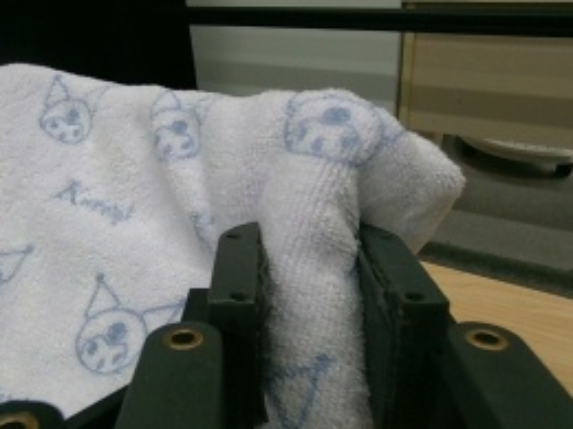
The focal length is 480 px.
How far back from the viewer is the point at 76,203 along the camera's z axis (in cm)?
12.1

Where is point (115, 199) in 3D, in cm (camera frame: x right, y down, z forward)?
(-4.3, -0.4, 11.9)

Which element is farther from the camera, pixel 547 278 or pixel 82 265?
pixel 547 278

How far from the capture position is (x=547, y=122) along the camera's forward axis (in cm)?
124.8

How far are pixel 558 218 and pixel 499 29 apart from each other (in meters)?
0.76

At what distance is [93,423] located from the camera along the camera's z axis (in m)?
0.06

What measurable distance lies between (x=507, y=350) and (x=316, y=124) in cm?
5.4

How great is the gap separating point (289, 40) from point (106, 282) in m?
1.40

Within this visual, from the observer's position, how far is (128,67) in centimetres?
123.4

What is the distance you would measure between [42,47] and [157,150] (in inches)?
45.74

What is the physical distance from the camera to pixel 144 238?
10.8cm

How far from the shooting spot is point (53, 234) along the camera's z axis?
11.5 centimetres

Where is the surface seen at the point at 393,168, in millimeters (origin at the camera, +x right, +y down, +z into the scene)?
(21, -9, 97)

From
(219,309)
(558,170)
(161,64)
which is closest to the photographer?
(219,309)

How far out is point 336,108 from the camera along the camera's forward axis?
3.85 inches

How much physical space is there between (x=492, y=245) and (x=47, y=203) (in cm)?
146.8

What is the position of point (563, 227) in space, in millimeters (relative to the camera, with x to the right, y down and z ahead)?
(829, 41, 1471)

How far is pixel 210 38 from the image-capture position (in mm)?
1508

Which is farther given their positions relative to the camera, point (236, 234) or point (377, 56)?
point (377, 56)

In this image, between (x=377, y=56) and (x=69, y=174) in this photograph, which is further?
(x=377, y=56)

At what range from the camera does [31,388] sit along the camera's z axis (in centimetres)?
9.1

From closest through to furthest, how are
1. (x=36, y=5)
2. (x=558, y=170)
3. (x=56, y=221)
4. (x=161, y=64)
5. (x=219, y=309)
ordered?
(x=219, y=309) → (x=56, y=221) → (x=36, y=5) → (x=161, y=64) → (x=558, y=170)

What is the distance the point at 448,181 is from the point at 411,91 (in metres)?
1.33
